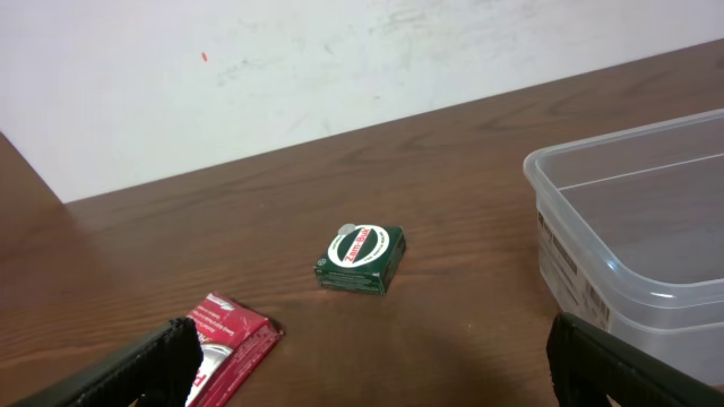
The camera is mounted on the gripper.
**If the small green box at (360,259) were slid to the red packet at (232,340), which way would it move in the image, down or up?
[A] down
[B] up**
A

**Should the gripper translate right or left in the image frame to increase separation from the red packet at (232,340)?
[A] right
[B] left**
A

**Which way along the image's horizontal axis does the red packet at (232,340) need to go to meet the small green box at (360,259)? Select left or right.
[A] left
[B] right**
B

